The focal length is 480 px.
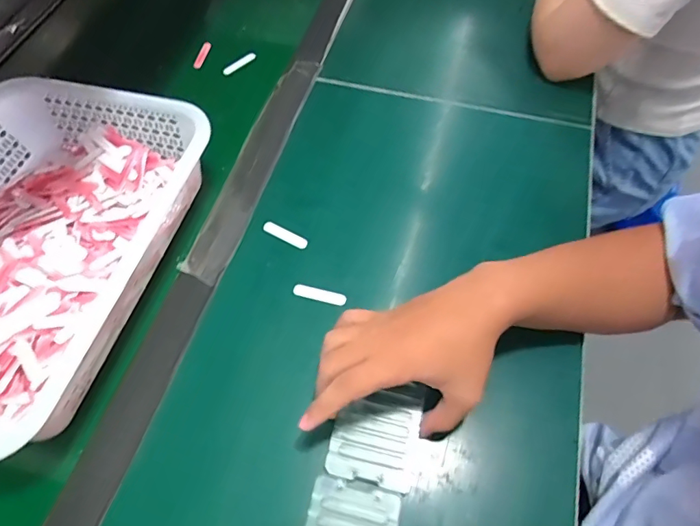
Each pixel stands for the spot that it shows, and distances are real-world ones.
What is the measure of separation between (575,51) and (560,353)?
386 mm

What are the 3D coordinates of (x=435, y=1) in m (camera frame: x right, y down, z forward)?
(0.129, -0.397, 0.725)

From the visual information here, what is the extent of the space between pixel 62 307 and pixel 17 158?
0.257m

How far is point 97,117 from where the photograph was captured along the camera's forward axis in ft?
1.732

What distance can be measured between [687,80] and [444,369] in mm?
597

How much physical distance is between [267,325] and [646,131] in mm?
644

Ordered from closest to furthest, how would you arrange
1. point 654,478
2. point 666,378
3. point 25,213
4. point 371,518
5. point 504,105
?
point 371,518 < point 654,478 < point 25,213 < point 504,105 < point 666,378

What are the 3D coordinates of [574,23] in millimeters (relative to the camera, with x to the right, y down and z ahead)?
(266, -283, 563)

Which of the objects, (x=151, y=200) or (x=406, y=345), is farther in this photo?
(x=151, y=200)

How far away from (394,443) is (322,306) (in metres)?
0.142

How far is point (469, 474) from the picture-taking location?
1.228 feet

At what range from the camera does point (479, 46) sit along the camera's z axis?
27.57 inches

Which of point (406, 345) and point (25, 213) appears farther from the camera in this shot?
point (25, 213)

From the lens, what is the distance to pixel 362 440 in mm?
385

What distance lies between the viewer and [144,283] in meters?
0.461

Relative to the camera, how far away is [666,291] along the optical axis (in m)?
0.398

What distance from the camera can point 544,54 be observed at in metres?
0.612

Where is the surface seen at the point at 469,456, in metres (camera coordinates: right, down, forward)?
(0.095, 0.155, 0.381)

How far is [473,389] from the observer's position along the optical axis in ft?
1.152

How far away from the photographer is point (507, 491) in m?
0.369

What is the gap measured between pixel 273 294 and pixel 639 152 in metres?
0.634

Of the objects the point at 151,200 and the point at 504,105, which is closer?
the point at 151,200

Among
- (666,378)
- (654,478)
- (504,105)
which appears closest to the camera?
(654,478)
